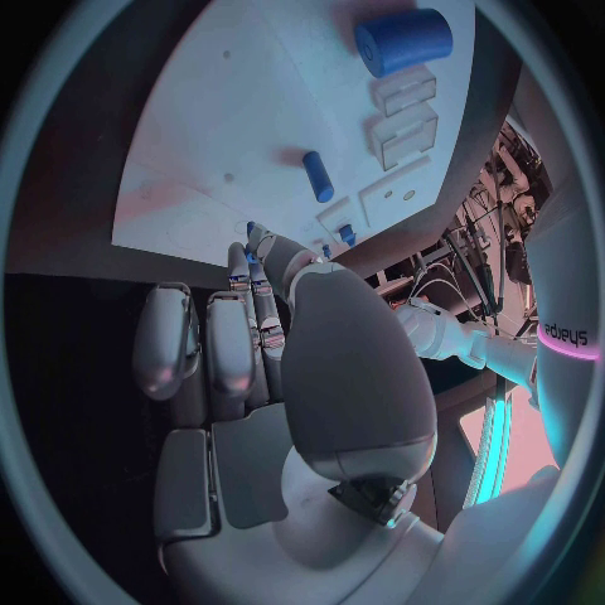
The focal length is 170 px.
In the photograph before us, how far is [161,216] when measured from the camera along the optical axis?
5.31 inches

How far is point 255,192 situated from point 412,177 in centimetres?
21.7

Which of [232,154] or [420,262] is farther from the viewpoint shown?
[420,262]

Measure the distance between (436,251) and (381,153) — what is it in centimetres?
144.8

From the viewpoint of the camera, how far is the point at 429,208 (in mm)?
297

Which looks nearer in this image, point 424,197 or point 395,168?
point 395,168

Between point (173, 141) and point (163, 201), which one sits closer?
point (173, 141)

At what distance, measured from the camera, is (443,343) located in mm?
315

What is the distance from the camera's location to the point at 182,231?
0.166 m

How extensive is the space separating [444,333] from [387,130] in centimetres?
38.1

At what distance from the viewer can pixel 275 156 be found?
130 mm

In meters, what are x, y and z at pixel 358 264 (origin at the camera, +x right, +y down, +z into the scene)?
(0.189, -0.095, 0.504)

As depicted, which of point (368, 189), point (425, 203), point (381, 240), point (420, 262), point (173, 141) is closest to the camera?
point (173, 141)

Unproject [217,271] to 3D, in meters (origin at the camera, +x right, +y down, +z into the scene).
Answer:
(-0.140, -0.043, 0.276)

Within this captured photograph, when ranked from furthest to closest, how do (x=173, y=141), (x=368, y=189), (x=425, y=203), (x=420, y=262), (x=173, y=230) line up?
(x=420, y=262), (x=425, y=203), (x=368, y=189), (x=173, y=230), (x=173, y=141)

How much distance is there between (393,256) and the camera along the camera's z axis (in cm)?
56.0

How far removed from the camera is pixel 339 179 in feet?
0.580

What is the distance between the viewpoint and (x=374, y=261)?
1.772ft

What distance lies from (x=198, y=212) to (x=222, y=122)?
87 millimetres

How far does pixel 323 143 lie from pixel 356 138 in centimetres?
3.4

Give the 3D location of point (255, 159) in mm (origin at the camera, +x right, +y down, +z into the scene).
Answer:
(-37, -100, 126)

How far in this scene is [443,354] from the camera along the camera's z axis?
1.067 ft

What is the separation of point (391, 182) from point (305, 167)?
135 mm
